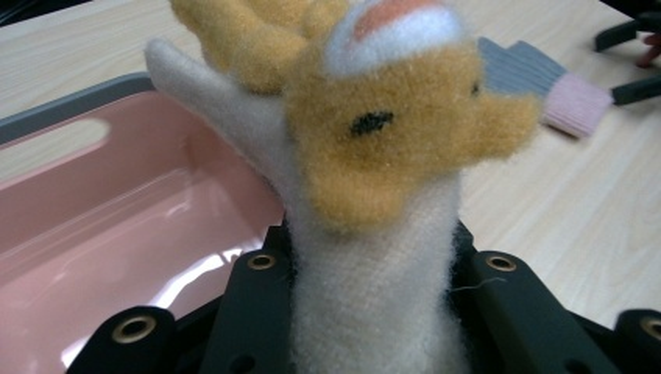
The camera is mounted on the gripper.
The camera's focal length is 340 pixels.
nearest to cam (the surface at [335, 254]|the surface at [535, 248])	The surface at [335, 254]
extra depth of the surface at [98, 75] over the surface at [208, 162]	5.2 centimetres
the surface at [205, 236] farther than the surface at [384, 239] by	17.6 centimetres
